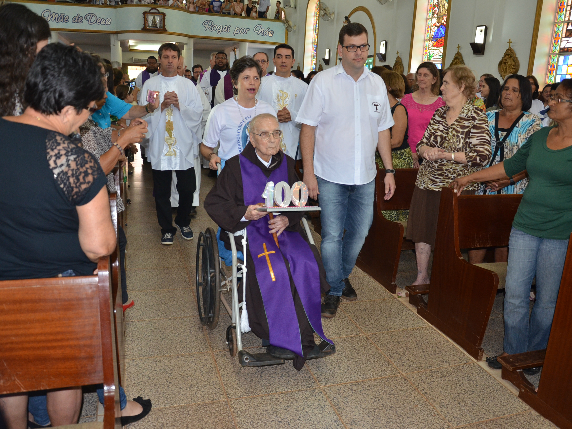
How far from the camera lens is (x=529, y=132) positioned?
3.23 metres

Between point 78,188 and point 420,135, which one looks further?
point 420,135

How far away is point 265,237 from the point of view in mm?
2697

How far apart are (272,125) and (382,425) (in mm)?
1629

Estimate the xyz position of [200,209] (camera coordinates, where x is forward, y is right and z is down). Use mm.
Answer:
(5950, -1051, -63)

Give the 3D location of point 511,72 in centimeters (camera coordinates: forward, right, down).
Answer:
(792, 376, -236)

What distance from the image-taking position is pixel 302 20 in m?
17.2

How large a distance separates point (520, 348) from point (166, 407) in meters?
1.91

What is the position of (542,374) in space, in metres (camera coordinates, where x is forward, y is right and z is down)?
(2.27, 1.23, 0.77)

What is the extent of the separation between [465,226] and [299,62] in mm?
15943

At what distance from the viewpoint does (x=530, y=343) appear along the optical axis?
2640 mm

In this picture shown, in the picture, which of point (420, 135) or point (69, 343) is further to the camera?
point (420, 135)

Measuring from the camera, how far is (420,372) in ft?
8.52

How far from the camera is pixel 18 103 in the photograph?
5.49ft

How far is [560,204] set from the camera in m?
2.31

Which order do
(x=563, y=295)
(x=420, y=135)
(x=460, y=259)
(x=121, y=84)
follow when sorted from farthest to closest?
1. (x=121, y=84)
2. (x=420, y=135)
3. (x=460, y=259)
4. (x=563, y=295)

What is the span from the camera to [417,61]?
10927 mm

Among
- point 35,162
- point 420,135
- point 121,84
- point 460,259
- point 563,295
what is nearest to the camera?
point 35,162

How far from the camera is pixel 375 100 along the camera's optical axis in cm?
318

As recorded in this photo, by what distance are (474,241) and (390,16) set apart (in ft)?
32.8

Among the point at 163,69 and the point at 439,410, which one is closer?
the point at 439,410

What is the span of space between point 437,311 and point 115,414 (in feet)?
7.40

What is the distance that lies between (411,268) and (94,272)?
10.7 feet
